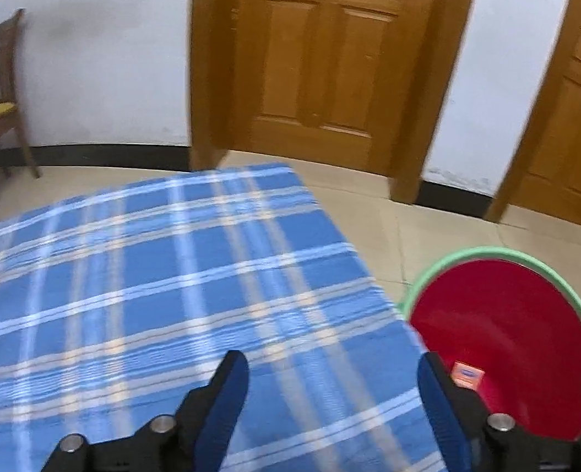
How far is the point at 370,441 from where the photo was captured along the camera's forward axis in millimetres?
170

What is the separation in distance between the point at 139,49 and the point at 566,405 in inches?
62.43

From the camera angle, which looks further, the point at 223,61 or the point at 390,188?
the point at 390,188

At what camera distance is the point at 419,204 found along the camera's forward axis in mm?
1373

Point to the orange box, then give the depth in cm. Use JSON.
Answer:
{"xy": [469, 375], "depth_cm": 40.6}

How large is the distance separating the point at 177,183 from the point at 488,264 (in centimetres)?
36.2

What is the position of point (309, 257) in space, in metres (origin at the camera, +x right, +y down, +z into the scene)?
(0.016, 0.019, 0.294)

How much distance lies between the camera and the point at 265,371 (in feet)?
0.674

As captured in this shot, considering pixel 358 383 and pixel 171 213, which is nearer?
pixel 358 383

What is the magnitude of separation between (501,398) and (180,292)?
0.462m

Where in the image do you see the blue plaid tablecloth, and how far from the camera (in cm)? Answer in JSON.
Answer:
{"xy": [148, 291], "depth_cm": 25.1}

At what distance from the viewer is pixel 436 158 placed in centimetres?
123.3

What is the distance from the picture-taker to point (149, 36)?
1.087 meters

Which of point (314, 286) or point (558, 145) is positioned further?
point (558, 145)

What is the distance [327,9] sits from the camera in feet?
3.727

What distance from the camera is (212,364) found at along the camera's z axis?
0.679 feet

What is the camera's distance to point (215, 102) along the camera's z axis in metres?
1.316

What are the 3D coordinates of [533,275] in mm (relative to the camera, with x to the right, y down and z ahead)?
(273, 40, 309)

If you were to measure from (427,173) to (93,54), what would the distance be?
5.022ft
